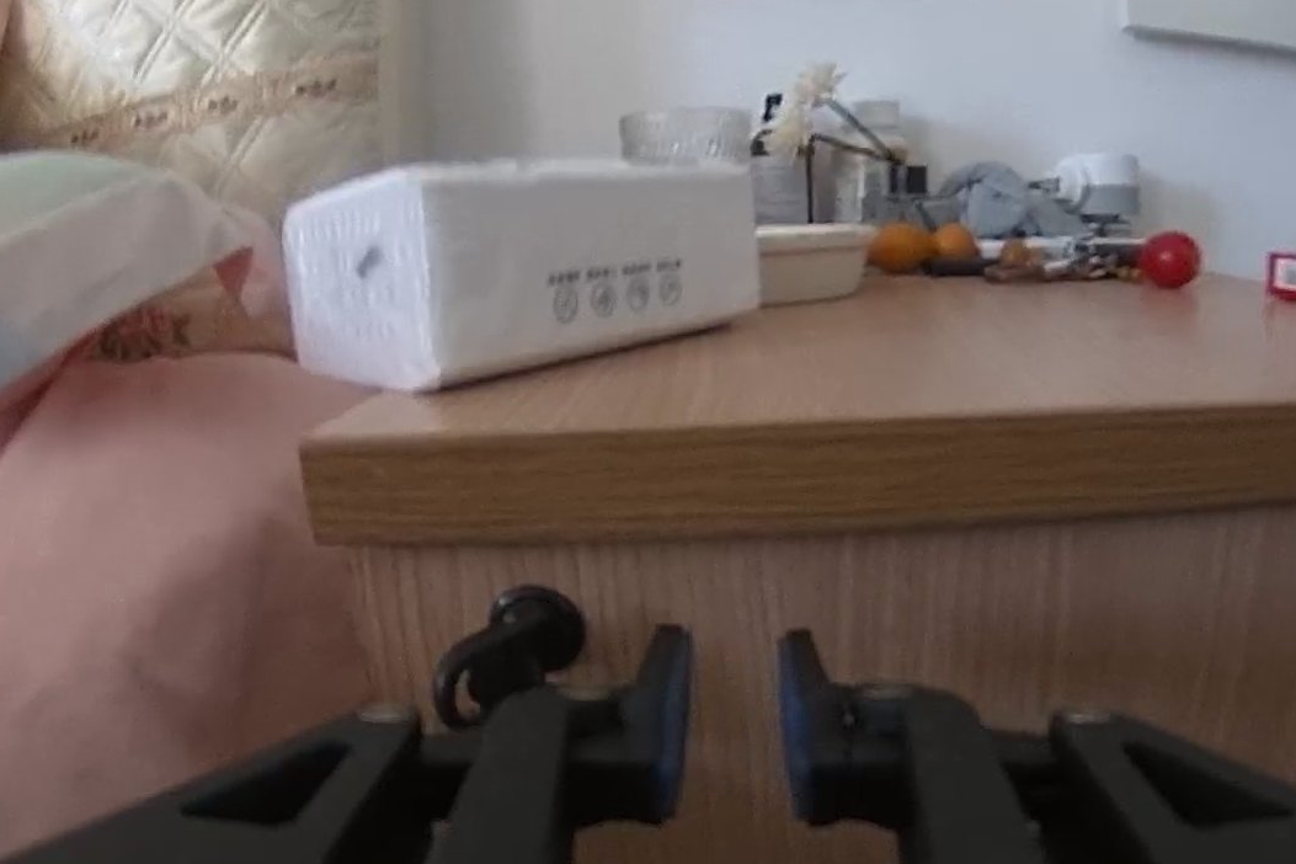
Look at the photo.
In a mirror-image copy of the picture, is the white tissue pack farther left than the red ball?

No

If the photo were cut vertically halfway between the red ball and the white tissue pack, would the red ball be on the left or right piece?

Right

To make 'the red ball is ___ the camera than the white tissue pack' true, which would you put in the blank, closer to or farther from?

Farther from

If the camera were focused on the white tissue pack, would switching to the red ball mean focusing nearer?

No

